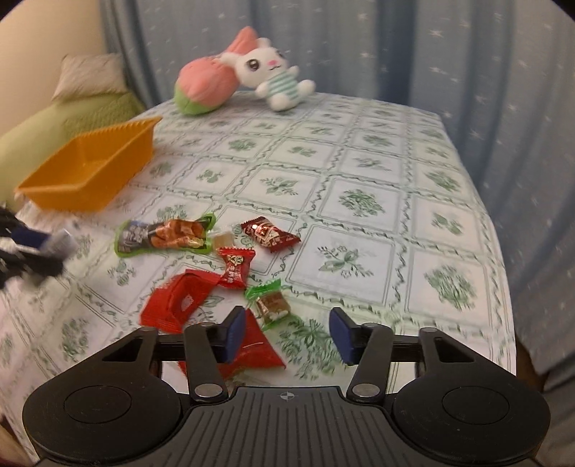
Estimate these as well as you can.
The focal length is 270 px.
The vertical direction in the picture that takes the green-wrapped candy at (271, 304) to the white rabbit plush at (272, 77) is up.
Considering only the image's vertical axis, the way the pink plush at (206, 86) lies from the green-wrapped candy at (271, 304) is up.
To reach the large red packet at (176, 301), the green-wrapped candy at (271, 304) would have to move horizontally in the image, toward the left.
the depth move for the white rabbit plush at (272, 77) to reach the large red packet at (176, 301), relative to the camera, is closer
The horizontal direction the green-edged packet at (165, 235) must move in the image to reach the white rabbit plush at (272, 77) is right.
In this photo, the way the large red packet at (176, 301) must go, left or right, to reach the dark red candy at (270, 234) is right.
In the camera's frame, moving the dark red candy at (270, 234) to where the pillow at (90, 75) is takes 103.1 cm left, 91.0 cm up and 66.8 cm forward.
